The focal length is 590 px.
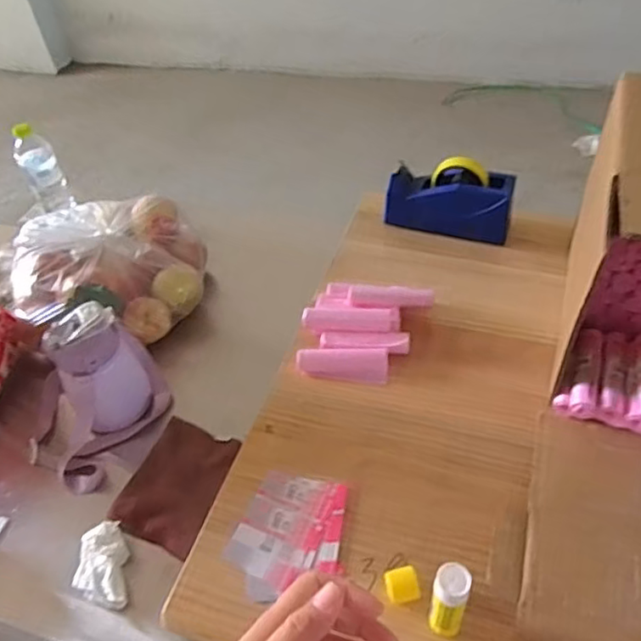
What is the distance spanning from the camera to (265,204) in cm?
195.0

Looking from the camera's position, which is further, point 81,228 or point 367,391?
point 81,228

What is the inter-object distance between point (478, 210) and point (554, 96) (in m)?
1.573

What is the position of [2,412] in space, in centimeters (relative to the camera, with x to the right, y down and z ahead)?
(-49.3, 14.1, 91.7)

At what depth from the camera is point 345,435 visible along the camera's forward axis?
747mm

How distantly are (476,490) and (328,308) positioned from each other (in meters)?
0.304

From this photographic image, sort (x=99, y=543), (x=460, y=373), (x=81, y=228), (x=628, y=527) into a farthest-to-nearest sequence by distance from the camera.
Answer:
(x=81, y=228), (x=460, y=373), (x=99, y=543), (x=628, y=527)

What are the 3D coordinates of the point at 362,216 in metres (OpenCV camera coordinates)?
(0.071, -0.179, 1.004)

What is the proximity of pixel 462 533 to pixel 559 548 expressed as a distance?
97 millimetres

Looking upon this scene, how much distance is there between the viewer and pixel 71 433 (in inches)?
32.62

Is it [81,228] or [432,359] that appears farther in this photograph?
[81,228]

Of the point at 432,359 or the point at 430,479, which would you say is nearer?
the point at 430,479

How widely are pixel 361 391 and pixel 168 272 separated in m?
0.358

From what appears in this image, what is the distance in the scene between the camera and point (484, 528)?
647 mm

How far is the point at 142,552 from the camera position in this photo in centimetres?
72.1

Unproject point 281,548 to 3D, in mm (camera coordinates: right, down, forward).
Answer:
(-42, 244, 650)

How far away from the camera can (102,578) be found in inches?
27.45

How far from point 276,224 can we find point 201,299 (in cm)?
100.5

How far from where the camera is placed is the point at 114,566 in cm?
70.1

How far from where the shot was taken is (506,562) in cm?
62.2

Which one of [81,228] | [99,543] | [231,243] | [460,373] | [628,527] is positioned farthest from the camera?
[231,243]

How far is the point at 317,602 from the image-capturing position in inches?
13.04

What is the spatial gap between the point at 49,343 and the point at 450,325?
0.539m
